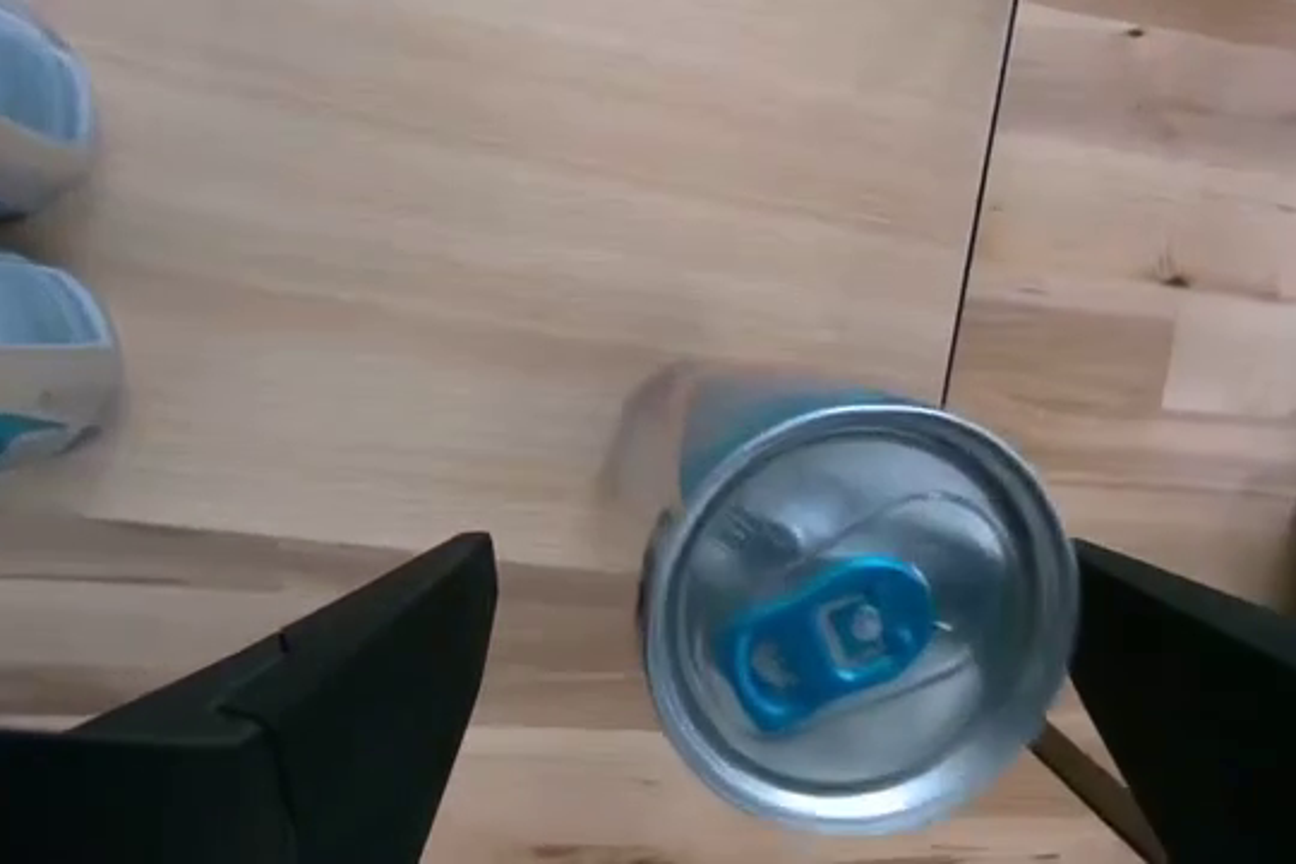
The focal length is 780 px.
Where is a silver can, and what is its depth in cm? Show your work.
Location: (858, 608)
Endpoints: (645, 575), (1068, 649)
Size in the image = √((1068 − 645)² + (649 − 575)²) = 429 px
True size ≈ 5.4 cm
Depth = focal length × true size / size in the image = 780 × 5.4 / 429 = 9.8 cm
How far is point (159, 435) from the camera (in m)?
0.198
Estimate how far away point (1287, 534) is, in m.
0.307
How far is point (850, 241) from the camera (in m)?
0.220
